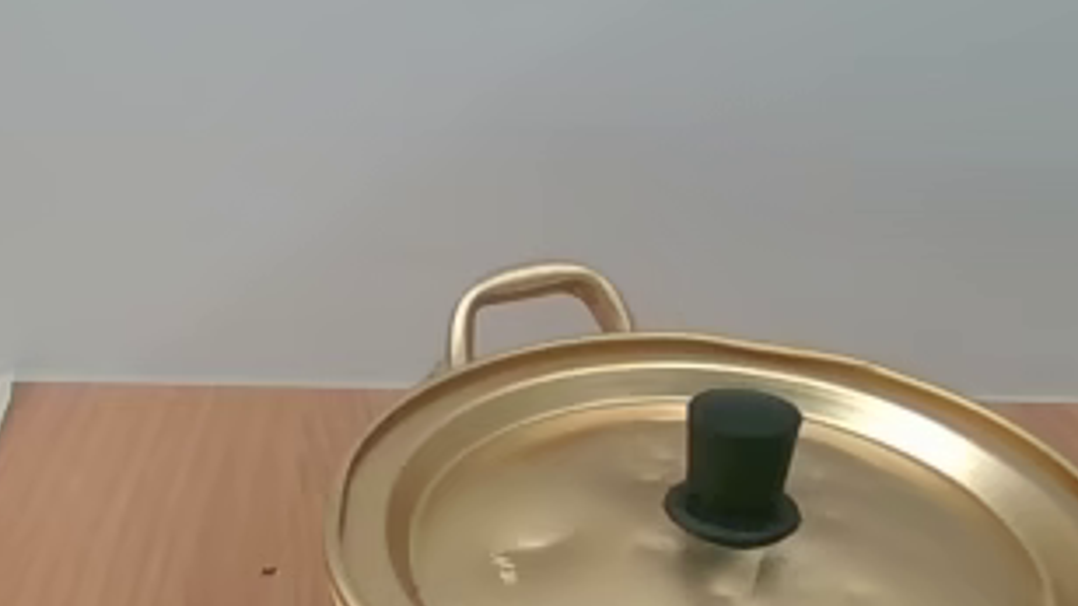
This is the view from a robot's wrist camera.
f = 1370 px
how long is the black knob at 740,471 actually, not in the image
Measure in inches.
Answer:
1.3 inches
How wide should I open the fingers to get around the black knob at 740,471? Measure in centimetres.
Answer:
2.1 centimetres
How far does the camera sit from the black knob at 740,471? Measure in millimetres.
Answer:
270 millimetres
